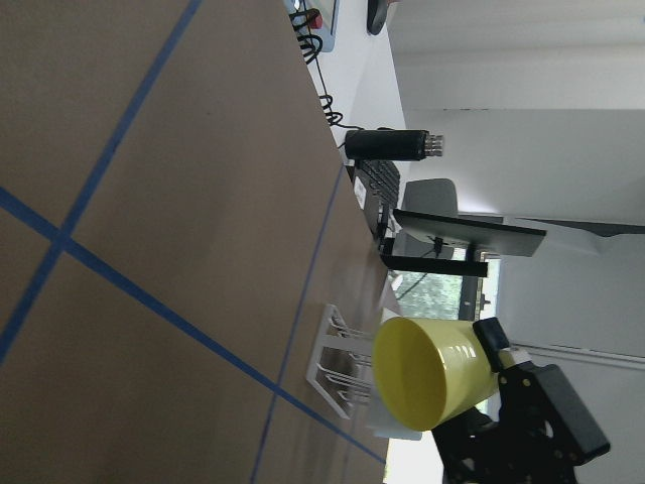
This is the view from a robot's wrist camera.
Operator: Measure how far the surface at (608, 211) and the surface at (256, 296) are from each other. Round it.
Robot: 2.7 m
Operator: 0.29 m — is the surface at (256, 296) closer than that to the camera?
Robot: No
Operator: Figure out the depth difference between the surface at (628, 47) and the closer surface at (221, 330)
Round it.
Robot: 1.6 m
